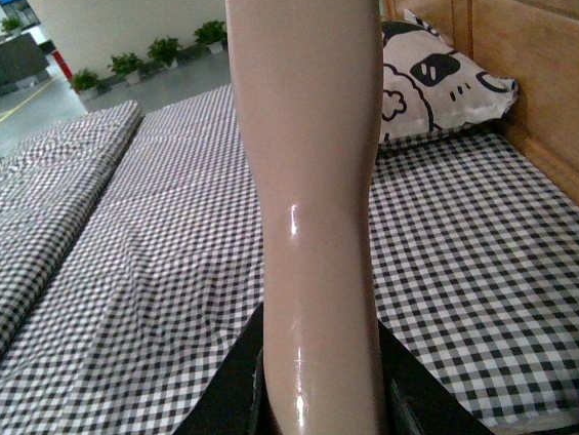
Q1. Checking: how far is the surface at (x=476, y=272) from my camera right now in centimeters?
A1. 57.7

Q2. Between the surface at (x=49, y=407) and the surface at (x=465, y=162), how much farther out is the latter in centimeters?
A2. 16.8

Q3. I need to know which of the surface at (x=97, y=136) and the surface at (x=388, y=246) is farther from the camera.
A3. surface at (x=97, y=136)

